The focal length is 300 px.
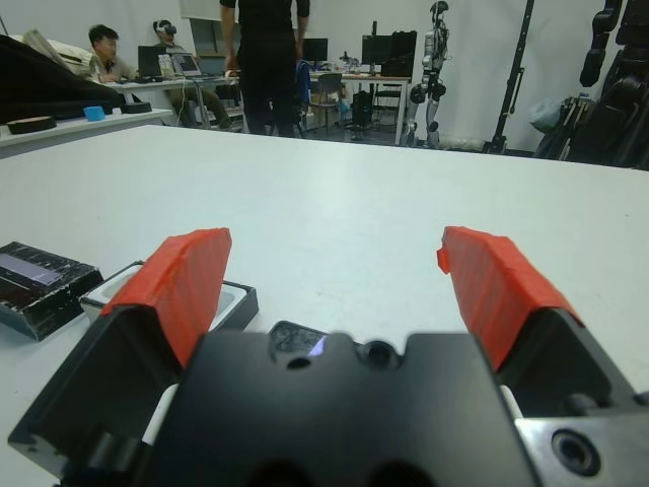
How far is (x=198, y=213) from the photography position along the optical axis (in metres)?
0.358

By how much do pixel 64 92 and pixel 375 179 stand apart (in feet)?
3.455

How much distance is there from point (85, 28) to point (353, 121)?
2446mm

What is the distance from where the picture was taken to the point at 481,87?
9.349 feet

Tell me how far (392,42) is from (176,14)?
2.211 meters

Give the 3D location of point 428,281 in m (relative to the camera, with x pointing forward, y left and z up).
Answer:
(0.248, -0.077, -0.015)

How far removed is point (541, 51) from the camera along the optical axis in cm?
255.0

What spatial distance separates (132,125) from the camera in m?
0.956

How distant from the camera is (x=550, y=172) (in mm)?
522

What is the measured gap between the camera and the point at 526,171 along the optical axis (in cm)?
51.8

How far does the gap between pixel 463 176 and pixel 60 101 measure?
1.138 meters

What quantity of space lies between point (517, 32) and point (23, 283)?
11.716 ft

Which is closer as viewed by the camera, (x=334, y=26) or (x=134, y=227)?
(x=134, y=227)

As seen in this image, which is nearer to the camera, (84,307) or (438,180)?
(84,307)

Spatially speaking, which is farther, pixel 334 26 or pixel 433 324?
pixel 334 26

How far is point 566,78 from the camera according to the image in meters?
2.547

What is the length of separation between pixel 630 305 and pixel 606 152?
5.380ft

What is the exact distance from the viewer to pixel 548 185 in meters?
0.463

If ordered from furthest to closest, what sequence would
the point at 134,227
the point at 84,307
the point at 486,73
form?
1. the point at 486,73
2. the point at 134,227
3. the point at 84,307

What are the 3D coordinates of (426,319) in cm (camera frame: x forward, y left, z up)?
(21.0, -6.4, -3.9)

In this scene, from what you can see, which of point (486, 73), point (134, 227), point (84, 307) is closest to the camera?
point (84, 307)

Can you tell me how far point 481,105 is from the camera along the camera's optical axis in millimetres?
2913

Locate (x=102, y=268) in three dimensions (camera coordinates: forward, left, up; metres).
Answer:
(0.257, 0.198, -0.005)
